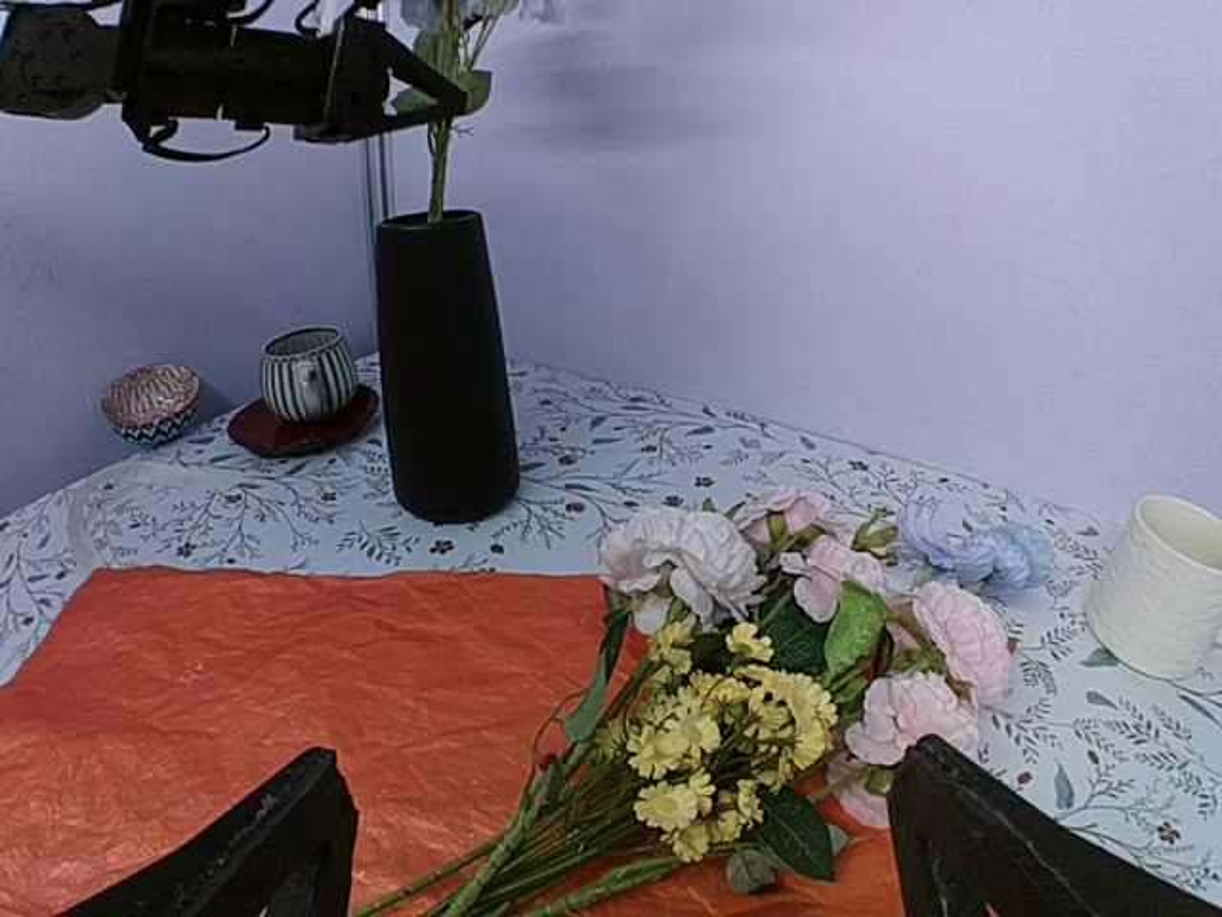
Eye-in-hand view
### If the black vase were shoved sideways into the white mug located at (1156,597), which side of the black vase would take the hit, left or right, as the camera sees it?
Right.

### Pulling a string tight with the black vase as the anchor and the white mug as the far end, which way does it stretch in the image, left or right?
Right.

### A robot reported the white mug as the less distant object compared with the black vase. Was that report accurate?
Yes.

